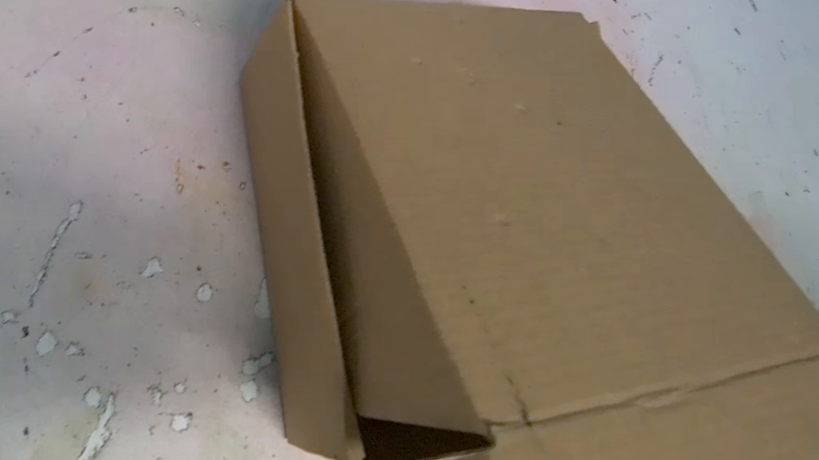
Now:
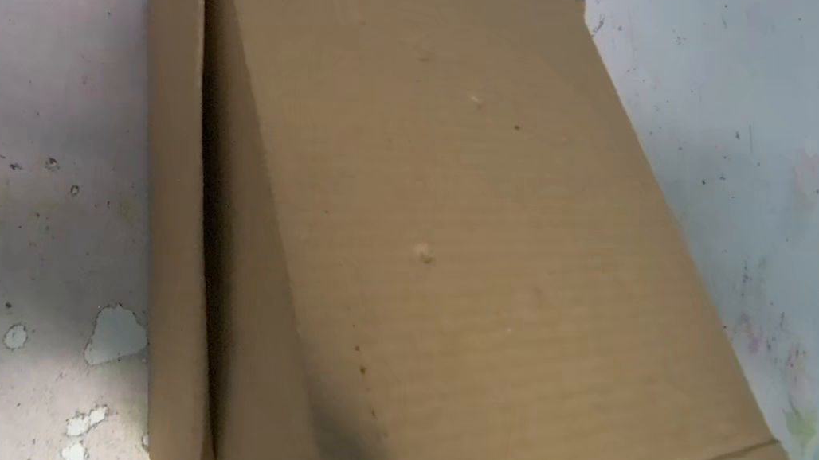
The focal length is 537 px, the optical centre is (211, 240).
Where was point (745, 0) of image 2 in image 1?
[801, 35]
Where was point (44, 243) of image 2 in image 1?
[222, 223]
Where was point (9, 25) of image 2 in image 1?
[194, 70]
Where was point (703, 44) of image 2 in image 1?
[764, 74]
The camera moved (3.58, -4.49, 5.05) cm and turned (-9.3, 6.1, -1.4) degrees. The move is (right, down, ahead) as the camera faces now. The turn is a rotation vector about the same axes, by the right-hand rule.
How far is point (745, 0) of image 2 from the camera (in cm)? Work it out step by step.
Same point in image 1: (801, 35)
Lens distortion: small, but non-square pixels can throw off triangulation
Depth by eye ≈ 35.0 cm
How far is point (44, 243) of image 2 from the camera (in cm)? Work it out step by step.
Same point in image 1: (222, 223)
Lens distortion: small
Corrected for the turn = (222, 223) rotated by (9.3, -6.1, 1.4) degrees = (166, 134)
Shift in x = 166 - 44 = 122 px
Pixels from centre = 166 - 211 = -45 px
Depth = (focal length × move right - pixels from centre × move ahead) / shift = (537 × 3.58 - (-45) × 5.05) / 122 = (1922.46 - (-227.25)) / 122 = 2149.71 / 122 = 17.6 cm
